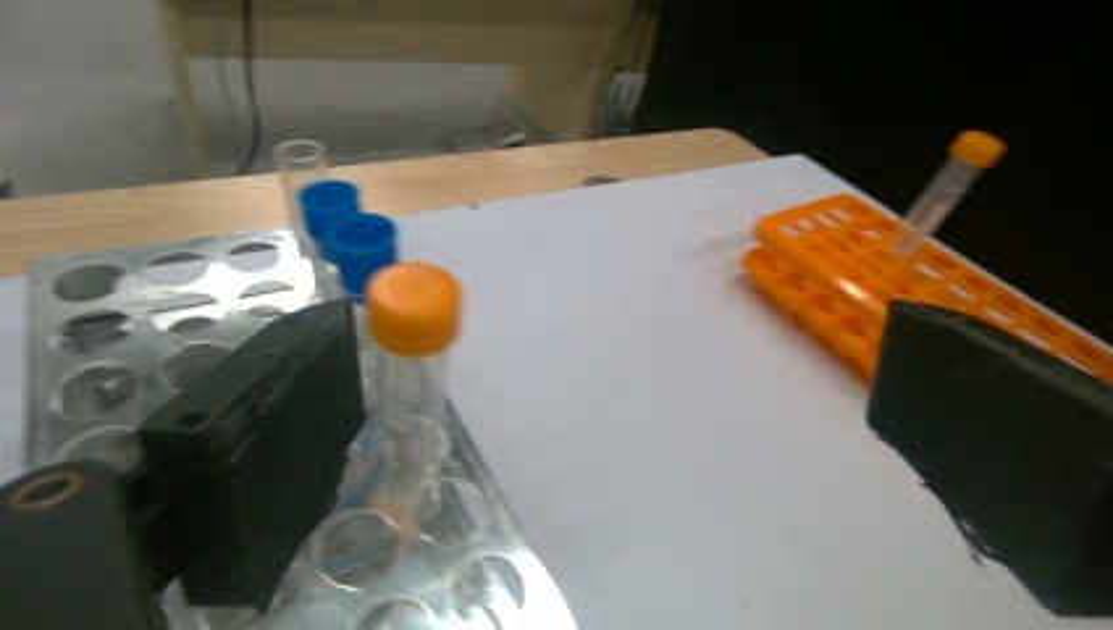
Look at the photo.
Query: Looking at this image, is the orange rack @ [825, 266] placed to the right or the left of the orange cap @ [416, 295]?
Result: right
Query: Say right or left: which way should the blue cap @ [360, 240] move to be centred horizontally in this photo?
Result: right
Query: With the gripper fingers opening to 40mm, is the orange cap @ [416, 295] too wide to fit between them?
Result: no
